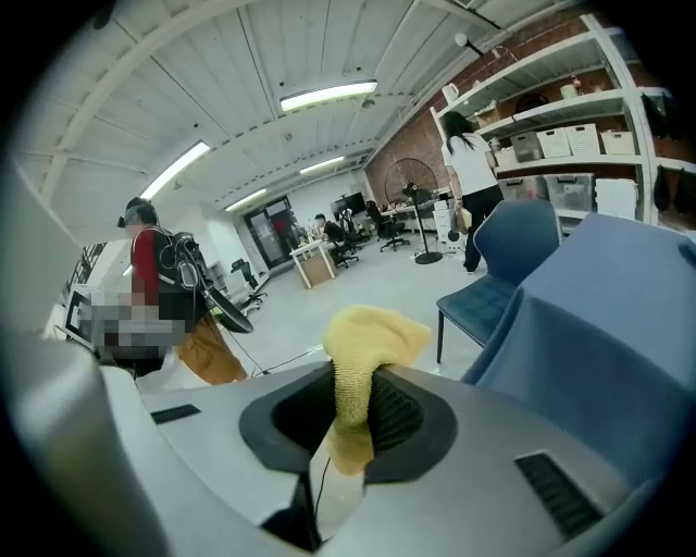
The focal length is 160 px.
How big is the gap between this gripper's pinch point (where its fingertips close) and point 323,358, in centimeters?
141.0

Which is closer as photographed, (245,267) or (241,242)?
(245,267)

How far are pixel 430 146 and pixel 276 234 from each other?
15.444 ft

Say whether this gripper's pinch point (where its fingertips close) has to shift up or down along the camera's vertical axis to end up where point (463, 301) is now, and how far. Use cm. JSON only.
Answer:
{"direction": "down", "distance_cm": 5.0}

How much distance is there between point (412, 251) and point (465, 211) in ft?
5.40

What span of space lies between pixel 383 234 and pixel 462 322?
3053mm

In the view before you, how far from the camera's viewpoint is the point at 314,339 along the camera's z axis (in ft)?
5.34

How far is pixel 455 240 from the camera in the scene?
210.2 cm

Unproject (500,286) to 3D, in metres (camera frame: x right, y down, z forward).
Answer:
(0.749, 0.030, 0.653)

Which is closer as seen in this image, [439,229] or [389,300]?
[389,300]

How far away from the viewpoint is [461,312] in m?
0.65

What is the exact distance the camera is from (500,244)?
2.049 ft

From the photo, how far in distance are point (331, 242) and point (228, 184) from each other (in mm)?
3029

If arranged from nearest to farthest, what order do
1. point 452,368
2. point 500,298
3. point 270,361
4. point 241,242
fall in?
1. point 500,298
2. point 452,368
3. point 270,361
4. point 241,242

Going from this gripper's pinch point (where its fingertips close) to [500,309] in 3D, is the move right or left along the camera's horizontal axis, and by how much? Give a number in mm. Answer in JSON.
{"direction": "right", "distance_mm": 643}

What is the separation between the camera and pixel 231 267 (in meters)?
3.80

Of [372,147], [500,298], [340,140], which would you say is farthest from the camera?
[372,147]

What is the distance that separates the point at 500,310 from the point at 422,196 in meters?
2.57

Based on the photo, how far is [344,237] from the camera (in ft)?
11.13

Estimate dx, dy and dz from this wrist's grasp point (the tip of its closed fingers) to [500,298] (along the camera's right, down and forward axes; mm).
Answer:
(690, 30, 486)

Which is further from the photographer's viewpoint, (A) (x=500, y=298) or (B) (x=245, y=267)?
(B) (x=245, y=267)

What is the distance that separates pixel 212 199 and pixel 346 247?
389.6cm

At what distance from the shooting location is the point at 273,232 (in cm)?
487.1

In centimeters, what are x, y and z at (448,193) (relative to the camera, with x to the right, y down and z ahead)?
(161.9, -145.7, 230.3)

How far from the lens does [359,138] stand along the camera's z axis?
3603 millimetres

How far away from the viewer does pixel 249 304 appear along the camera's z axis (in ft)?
11.63

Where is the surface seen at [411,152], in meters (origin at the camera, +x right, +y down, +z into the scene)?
(1.364, -2.891, 3.030)
